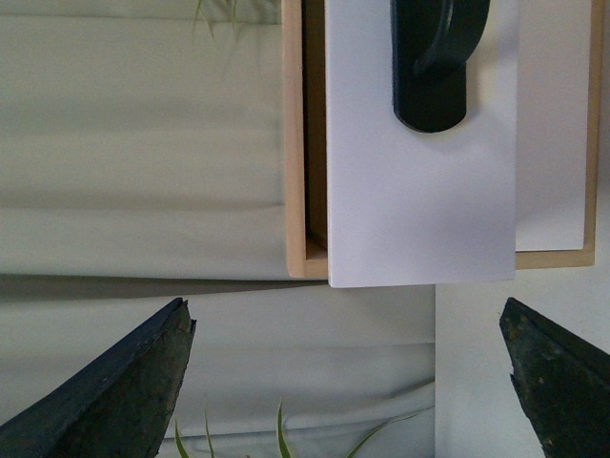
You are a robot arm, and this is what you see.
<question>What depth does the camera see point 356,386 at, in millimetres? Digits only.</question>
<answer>508</answer>
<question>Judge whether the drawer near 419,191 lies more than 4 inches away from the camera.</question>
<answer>yes</answer>
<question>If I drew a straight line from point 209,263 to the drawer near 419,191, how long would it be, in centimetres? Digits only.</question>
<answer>36.3</answer>
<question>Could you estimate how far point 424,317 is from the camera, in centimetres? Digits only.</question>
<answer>51.8</answer>
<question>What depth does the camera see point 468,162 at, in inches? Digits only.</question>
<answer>5.9</answer>
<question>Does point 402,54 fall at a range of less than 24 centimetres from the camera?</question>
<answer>yes</answer>
